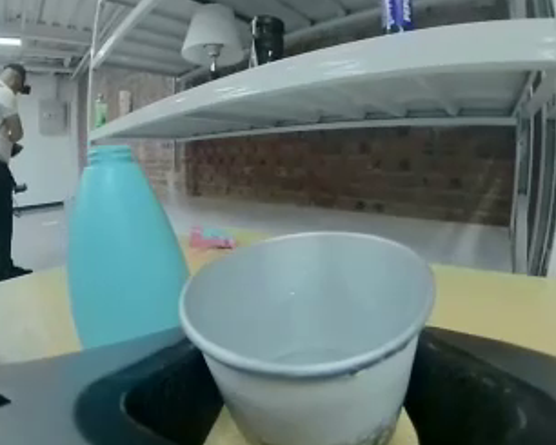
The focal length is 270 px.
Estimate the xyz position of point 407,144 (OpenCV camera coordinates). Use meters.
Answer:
(0.466, -0.279, 0.891)

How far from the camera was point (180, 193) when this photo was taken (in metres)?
1.918

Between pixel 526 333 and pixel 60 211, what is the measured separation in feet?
17.506

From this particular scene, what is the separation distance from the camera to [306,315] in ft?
0.346

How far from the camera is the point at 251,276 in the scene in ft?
0.328

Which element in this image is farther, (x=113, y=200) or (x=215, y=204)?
(x=215, y=204)

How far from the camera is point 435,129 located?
812mm

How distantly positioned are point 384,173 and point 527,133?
516 mm

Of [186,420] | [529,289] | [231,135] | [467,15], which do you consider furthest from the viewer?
[231,135]

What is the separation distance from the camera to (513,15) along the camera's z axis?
49.6cm

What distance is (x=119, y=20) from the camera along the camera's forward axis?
2600 mm

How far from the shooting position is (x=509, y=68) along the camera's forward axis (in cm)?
21.5

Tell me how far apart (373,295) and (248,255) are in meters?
0.047

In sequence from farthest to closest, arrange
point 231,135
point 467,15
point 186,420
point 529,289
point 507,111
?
1. point 231,135
2. point 467,15
3. point 507,111
4. point 529,289
5. point 186,420

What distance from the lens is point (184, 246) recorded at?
0.423m

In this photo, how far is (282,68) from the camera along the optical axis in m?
0.409

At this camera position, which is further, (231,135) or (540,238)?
(231,135)

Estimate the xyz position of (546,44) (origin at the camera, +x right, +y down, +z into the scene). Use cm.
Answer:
(27.3, -18.0, 16.7)

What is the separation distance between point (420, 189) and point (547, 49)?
30.17 inches

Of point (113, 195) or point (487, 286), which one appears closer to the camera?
point (113, 195)

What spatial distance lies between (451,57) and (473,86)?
0.208 metres

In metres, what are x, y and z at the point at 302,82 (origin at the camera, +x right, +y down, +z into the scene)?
(0.034, -0.216, 0.390)

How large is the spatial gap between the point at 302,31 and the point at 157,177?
1759 millimetres
